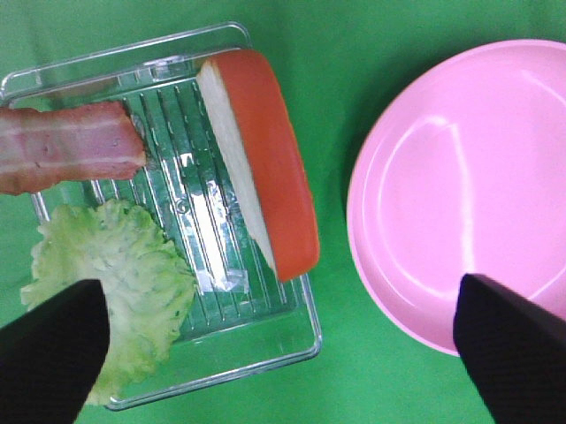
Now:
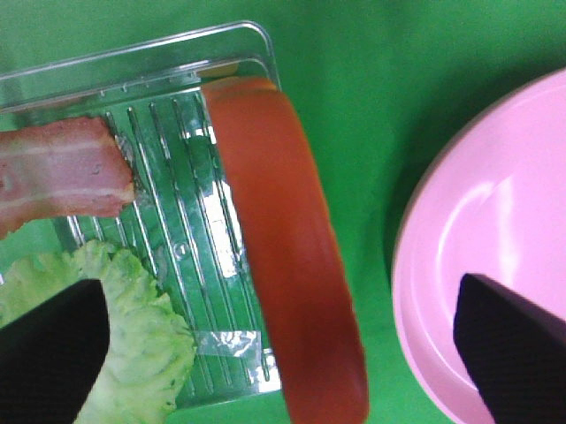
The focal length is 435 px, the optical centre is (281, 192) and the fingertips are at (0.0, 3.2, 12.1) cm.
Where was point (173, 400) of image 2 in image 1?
[178, 328]
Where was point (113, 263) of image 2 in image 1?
[128, 217]
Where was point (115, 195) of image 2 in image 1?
[130, 162]
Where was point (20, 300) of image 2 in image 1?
[62, 234]
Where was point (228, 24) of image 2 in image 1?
[218, 24]
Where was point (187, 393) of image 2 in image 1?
[188, 327]
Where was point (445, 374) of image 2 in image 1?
[389, 290]
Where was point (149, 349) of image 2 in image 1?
[158, 286]
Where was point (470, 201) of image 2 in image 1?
[404, 142]
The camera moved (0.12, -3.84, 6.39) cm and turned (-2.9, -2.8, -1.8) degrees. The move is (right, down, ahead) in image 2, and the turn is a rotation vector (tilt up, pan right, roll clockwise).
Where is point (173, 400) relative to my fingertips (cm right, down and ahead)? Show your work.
In image 1: (178, 328)
Lens distortion: small
Corrected for the turn = (178, 328) rotated by (2.9, 2.8, 1.8) degrees = (198, 300)
Shift in y = 300 - 400 = -100 px
Pixels from centre = 300 - 192 = 108 px
Depth = (focal length * move down - pixels from centre * move ahead) / shift = (435 * (-3.84) - 108 * 6.39) / (-100) = (-1670.4 - 690.12) / (-100) = -2360.52 / (-100) = 23.6 cm
Right of the camera = (x - centre x) * depth / focal length = (173 - 281) * 23.6 / 435 = -5.9 cm
Down from the camera = (y - centre y) * depth / focal length = (400 - 192) * 23.6 / 435 = 11.3 cm
Offset = (right, down, depth) - fingertips = (-5.9, 11.3, 23.6) - (0.0, 3.2, 12.1) = (-5.9, 8.1, 11.5) cm
Is that point where the fingertips would close? no
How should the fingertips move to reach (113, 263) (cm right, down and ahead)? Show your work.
In image 1: (128, 217)
Lens distortion: small
Corrected for the turn = (128, 217) rotated by (2.9, 2.8, 1.8) degrees = (151, 190)
Shift in y = 190 - 263 = -73 px
Pixels from centre = 190 - 192 = -2 px
Depth = (focal length * move down - pixels from centre * move ahead) / shift = (435 * (-3.84) - (-2) * 6.39) / (-73) = (-1670.4 - (-12.78)) / (-73) = -1657.62 / (-73) = 22.7 cm
Right of the camera = (x - centre x) * depth / focal length = (113 - 281) * 22.7 / 435 = -8.8 cm
Down from the camera = (y - centre y) * depth / focal length = (263 - 192) * 22.7 / 435 = 3.7 cm
Offset = (right, down, depth) - fingertips = (-8.8, 3.7, 22.7) - (0.0, 3.2, 12.1) = (-8.8, 0.5, 10.6) cm
Is that point where the fingertips would close? no
